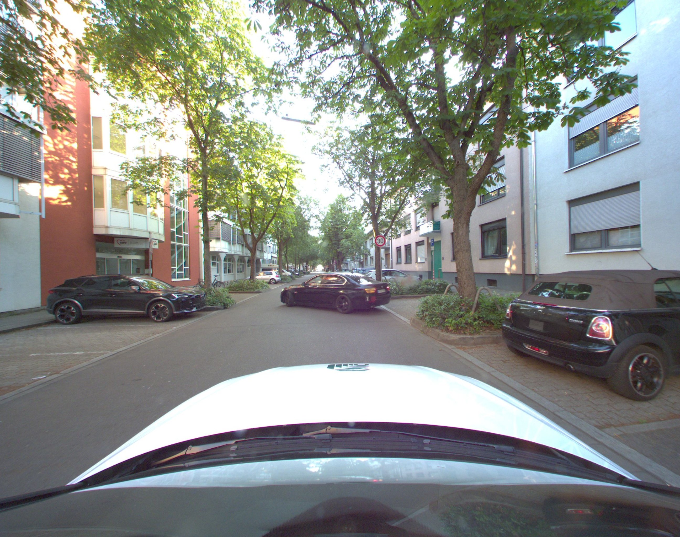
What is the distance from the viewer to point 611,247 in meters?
8.05

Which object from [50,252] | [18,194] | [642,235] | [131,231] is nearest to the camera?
[642,235]

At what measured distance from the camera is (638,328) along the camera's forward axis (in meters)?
2.89

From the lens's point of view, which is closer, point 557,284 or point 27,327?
point 557,284

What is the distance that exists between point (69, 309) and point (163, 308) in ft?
9.37

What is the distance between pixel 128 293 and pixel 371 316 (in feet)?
25.5

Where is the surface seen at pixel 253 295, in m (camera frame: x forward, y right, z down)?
(16.36, -5.87, 1.82)

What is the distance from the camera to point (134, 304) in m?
8.14

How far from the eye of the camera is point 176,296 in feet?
27.2

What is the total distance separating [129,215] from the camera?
13.3 meters

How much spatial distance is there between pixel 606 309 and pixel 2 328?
1325 cm

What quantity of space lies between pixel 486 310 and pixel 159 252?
782 inches

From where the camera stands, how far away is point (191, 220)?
22.0m

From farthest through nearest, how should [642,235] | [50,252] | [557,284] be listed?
[50,252], [642,235], [557,284]

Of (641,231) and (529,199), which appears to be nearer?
(641,231)

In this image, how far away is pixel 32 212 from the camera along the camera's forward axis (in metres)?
9.56

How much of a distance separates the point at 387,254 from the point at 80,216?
30301mm

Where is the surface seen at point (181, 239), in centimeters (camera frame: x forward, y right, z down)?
(2286, -1471, -243)

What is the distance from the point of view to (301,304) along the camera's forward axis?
33.8ft

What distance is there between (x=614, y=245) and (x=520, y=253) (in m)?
3.63

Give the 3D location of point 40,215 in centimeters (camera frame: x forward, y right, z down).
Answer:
(866, -1037, -175)

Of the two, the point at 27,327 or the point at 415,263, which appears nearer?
the point at 27,327

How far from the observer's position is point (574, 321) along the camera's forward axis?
311cm
